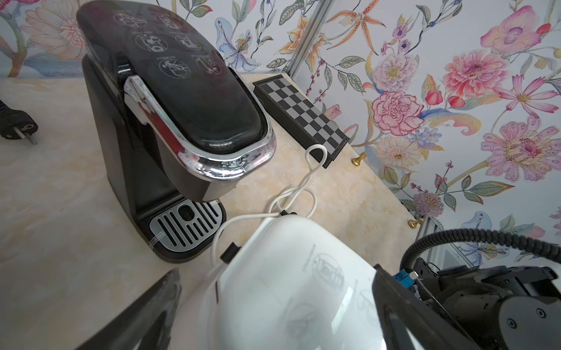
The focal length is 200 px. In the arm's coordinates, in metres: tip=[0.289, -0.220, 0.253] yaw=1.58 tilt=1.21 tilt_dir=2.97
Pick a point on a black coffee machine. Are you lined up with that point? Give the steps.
Black coffee machine: pixel (185, 133)
Spot straight below the gripper: (200, 323)
Error right in the picture ≈ -0.065 m
Error up in the picture ≈ 0.085 m
Picture right, in the arm's axes = (cos(yaw), sin(yaw)) = (cos(1.58), sin(1.58)) = (-0.009, 1.000)
Picture up, in the arm's axes = (-sin(yaw), cos(yaw)) = (-1.000, -0.009)
Move = error right · picture right + error up · picture up = -0.065 · (-0.009, 1.000) + 0.085 · (-1.000, -0.009) = (-0.084, -0.066) m
Goal = tip + move = (0.289, -0.220) + (-0.084, -0.066) = (0.205, -0.286) m
Length of the move = √((-0.084)² + (-0.066)²) = 0.107 m
Lined up (within 0.02 m)? 0.107 ≥ 0.02, so no
